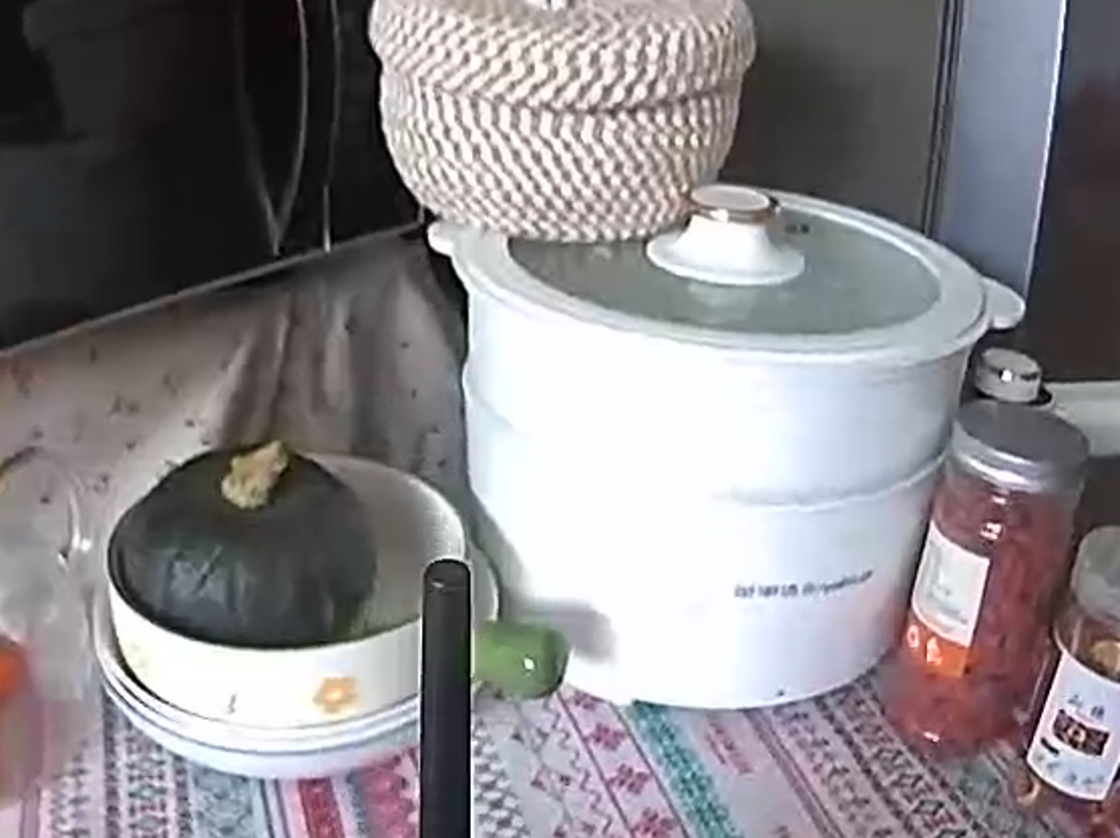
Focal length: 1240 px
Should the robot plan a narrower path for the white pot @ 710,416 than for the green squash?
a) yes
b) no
b
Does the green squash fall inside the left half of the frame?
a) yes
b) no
a
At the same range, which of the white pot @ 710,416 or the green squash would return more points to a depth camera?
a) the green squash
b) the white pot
b
